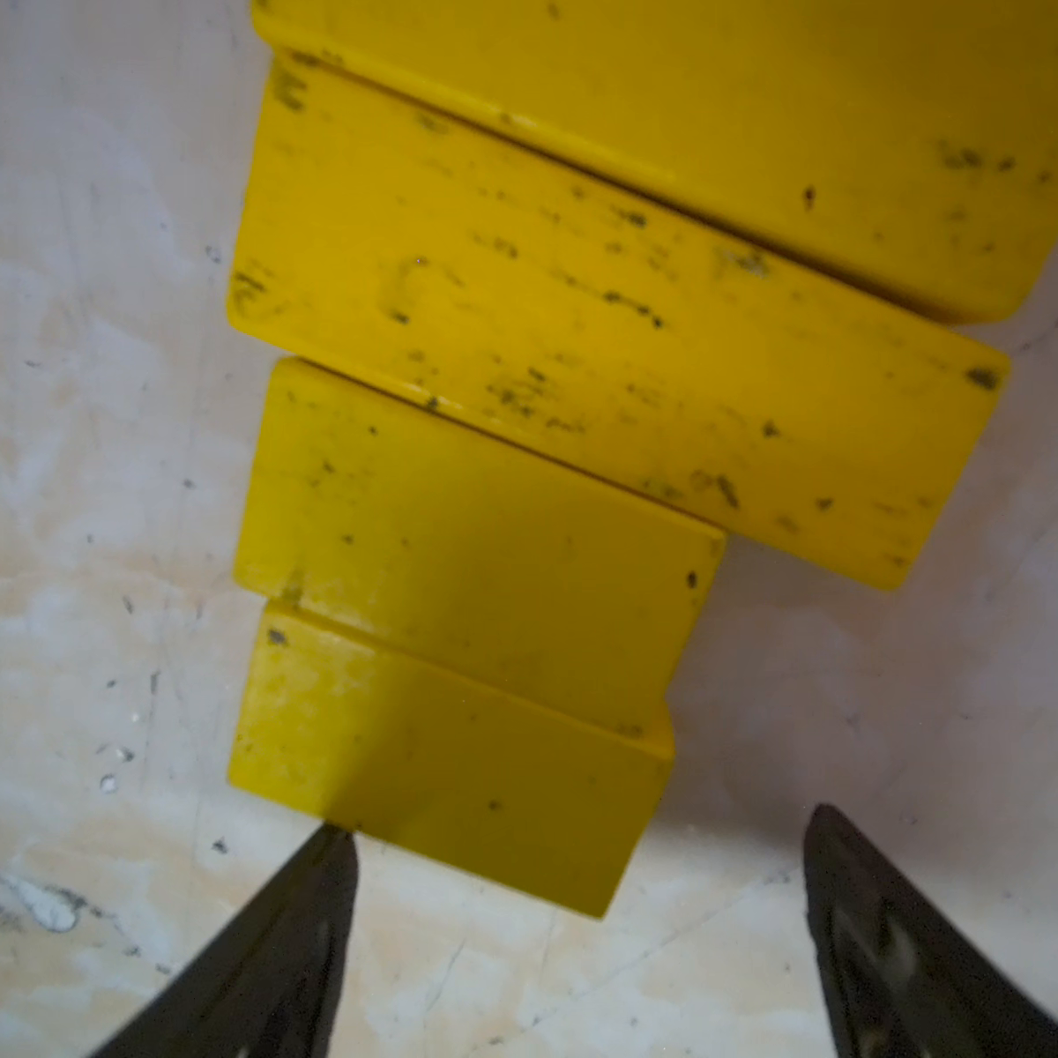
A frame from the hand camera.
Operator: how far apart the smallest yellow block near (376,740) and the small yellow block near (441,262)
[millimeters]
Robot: 61
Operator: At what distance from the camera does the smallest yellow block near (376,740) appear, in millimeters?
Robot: 85
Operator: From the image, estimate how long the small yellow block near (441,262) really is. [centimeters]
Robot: 9.0
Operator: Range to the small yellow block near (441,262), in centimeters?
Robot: 7.0
